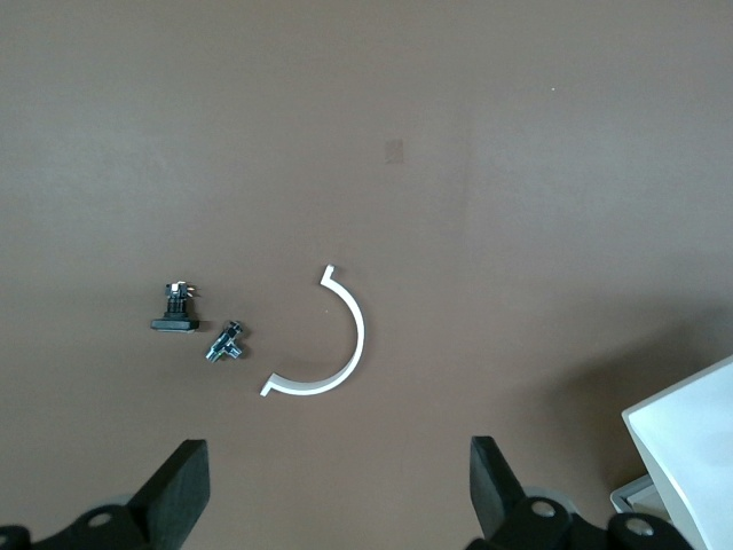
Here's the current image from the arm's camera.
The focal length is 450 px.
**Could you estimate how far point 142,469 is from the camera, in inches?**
I'd say 24.4 inches.

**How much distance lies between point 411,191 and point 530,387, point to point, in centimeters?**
That's roughly 31.1 centimeters.

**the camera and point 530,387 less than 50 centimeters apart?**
No.

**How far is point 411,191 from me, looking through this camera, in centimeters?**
Around 56.9 centimeters.

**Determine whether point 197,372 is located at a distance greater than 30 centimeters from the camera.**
Yes.

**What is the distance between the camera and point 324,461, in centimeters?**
Point 324,461 sits about 61.9 centimeters away.

